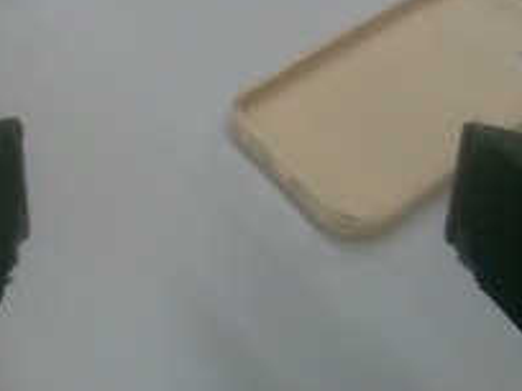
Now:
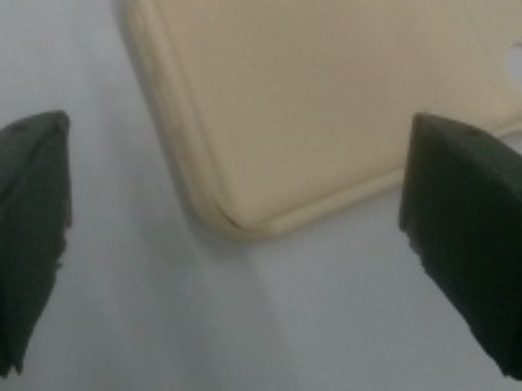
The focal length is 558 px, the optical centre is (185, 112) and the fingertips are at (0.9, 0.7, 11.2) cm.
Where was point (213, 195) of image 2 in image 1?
[330, 205]
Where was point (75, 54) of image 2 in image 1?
[214, 170]
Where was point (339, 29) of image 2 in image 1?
[378, 94]
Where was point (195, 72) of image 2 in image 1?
[292, 151]
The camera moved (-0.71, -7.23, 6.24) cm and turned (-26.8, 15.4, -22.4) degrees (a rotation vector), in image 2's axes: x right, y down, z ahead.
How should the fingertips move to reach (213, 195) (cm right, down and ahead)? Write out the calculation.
In image 1: (330, 205)
Lens distortion: small
With the camera's turn undone = (330, 205) rotated by (26.8, -15.4, 22.4) degrees = (185, -37)
Parallax in y = -37 - 195 = -232 px
Pixels from centre = -37 - 112 = -149 px
Depth = (focal length * move down - pixels from centre * move ahead) / parallax = (558 * (-7.23) - (-149) * 6.24) / (-232) = (-4034.34 - (-929.76)) / (-232) = -3104.58 / (-232) = 13.4 cm
Right of the camera = (x - centre x) * depth / focal length = (213 - 185) * 13.4 / 558 = 0.7 cm
Down from the camera = (y - centre y) * depth / focal length = (195 - 112) * 13.4 / 558 = 2.0 cm
Offset = (right, down, depth) - fingertips = (0.7, 2.0, 13.4) - (0.9, 0.7, 11.2) = (-0.2, 1.3, 2.2) cm
Between the fingers? no
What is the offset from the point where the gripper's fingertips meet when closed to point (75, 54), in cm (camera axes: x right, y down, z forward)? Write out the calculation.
In image 1: (214, 170)
Lens distortion: small
With the camera's turn undone = (214, 170) rotated by (26.8, -15.4, 22.4) degrees = (88, -121)
Parallax in y = -121 - 54 = -175 px
Pixels from centre = -121 - 112 = -233 px
Depth = (focal length * move down - pixels from centre * move ahead) / parallax = (558 * (-7.23) - (-233) * 6.24) / (-175) = (-4034.34 - (-1453.92)) / (-175) = -2580.42 / (-175) = 14.7 cm
Right of the camera = (x - centre x) * depth / focal length = (75 - 185) * 14.7 / 558 = -2.9 cm
Down from the camera = (y - centre y) * depth / focal length = (54 - 112) * 14.7 / 558 = -1.5 cm
Offset = (right, down, depth) - fingertips = (-2.9, -1.5, 14.7) - (0.9, 0.7, 11.2) = (-3.8, -2.2, 3.5) cm
Between the fingers? no
